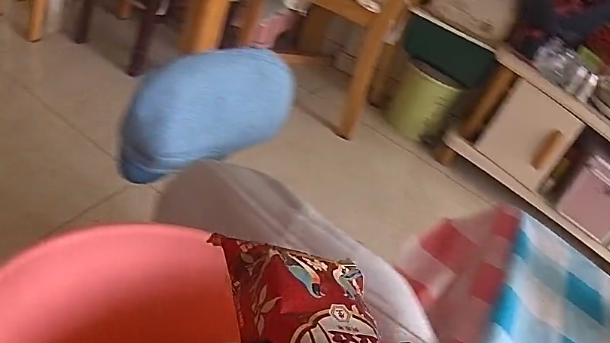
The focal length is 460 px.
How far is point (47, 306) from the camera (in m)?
0.195
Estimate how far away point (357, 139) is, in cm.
143.0
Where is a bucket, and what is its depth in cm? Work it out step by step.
Pixel: (424, 97)
Edge pixels: (396, 88), (445, 118)
Apparent span = √((445 − 396)² + (118 − 88)²) = 57 px
True span ≈ 19.5 cm
Distance from the camera = focal length × true span / apparent span = 460 × 19.5 / 57 = 157.4 cm
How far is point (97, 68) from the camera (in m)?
1.214
